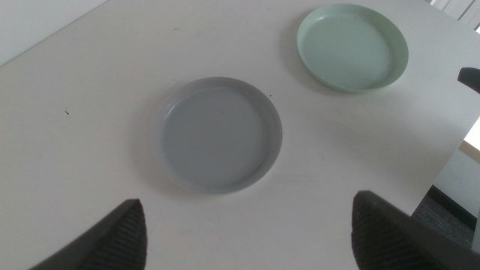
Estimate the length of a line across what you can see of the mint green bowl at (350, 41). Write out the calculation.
Actual size ≈ 19.3 cm
Edge pixels: (298, 48), (407, 48)
Size in the image = 407 - 298 = 109 px
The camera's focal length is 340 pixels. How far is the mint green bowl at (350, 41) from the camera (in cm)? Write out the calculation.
Depth = focal length · actual size / size in the image = 340 · 19.3 / 109 = 60.2 cm
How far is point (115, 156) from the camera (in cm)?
49.6
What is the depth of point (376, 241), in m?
0.10
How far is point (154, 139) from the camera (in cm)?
50.2
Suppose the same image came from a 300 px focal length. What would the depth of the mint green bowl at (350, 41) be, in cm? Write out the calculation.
Depth = focal length · actual size / size in the image = 300 · 19.3 / 109 = 53.1 cm
